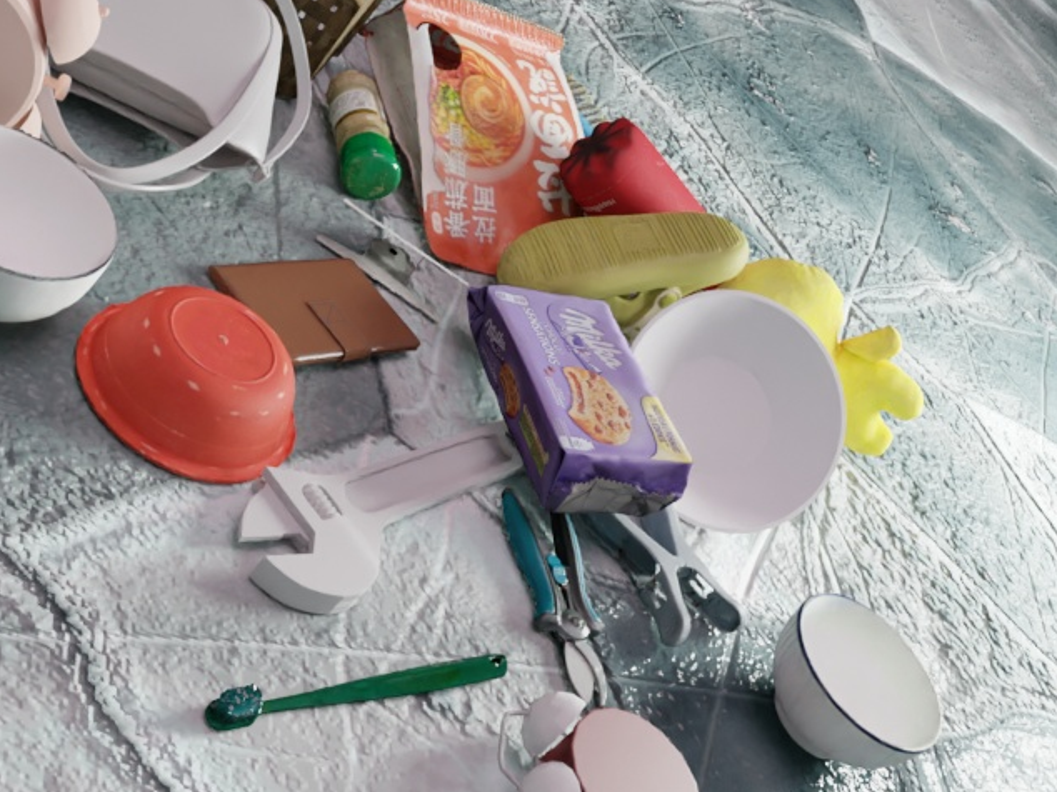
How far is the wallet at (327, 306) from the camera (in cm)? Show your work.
Edges: (209, 269), (419, 343)
Real size ≈ 13.9 cm
Apparent size = √((419 − 209)² + (343 − 269)²) = 223 px
Focal length ≈ 1530 px
Depth = focal length × real size ÷ apparent size = 1530 × 13.9 ÷ 223 = 95.4 cm
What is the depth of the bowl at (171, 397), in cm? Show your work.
Edges: (80, 384), (296, 385)
Real size ≈ 11.8 cm
Apparent size = √((296 − 80)² + (385 − 384)²) = 216 px
Depth = focal length × real size ÷ apparent size = 1530 × 11.8 ÷ 216 = 83.6 cm
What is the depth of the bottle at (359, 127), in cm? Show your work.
Edges: (340, 69), (378, 200)
Real size ≈ 9.9 cm
Apparent size = √((378 − 340)² + (200 − 69)²) = 136 px
Depth = focal length × real size ÷ apparent size = 1530 × 9.9 ÷ 136 = 111.4 cm
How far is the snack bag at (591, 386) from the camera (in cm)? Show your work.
Edges: (521, 287), (631, 515)
Real size ≈ 16.3 cm
Apparent size = √((631 − 521)² + (515 − 287)²) = 253 px
Depth = focal length × real size ÷ apparent size = 1530 × 16.3 ÷ 253 = 98.6 cm
